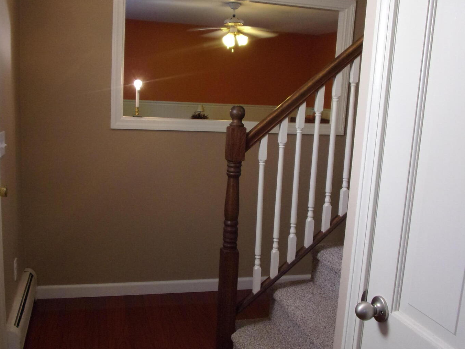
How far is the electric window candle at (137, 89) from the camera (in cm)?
319.4
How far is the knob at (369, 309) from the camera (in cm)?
118.0
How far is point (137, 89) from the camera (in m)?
3.16
